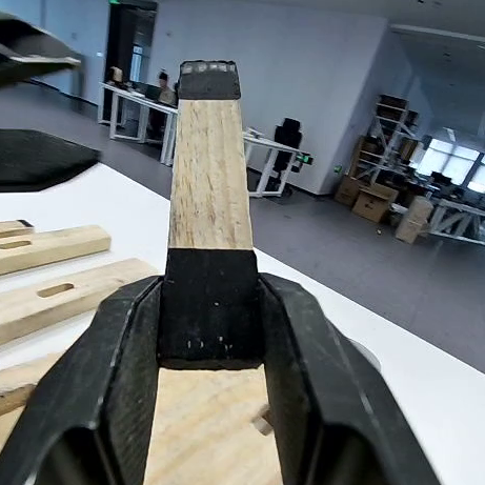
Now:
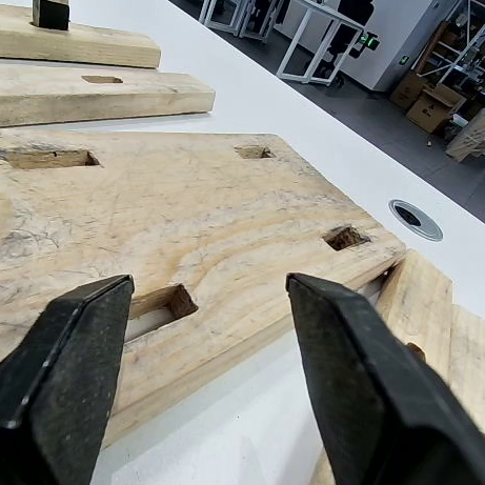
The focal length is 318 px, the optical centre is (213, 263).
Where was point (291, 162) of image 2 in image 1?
hidden
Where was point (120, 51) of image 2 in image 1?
[77, 248]
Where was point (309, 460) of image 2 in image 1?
out of view
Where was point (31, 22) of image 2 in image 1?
[0, 246]
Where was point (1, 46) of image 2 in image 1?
out of view
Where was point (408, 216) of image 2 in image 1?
hidden
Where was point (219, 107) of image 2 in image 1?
hidden
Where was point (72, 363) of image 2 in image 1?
on the gripper
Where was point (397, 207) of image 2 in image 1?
hidden
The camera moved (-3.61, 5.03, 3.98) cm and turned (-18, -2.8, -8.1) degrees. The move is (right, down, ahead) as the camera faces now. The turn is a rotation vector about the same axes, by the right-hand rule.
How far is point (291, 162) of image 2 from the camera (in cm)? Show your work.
Same point in image 1: hidden, so can't triangulate
Estimated depth ~ 23.8 cm
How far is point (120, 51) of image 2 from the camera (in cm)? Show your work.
Same point in image 1: (77, 248)
Lens distortion: small
With the camera's turn undone = (77, 248) rotated by (18, 2.8, 8.1) degrees = (96, 125)
Disparity in y = 125 - 51 = 74 px
Pixels from centre = 125 - 263 = -138 px
Depth = (focal length * move down - pixels from centre * move ahead) / disparity = (318 * 5.03 - (-138) * 3.98) / 74 = (1599.54 - (-549.24)) / 74 = 2148.78 / 74 = 29.0 cm
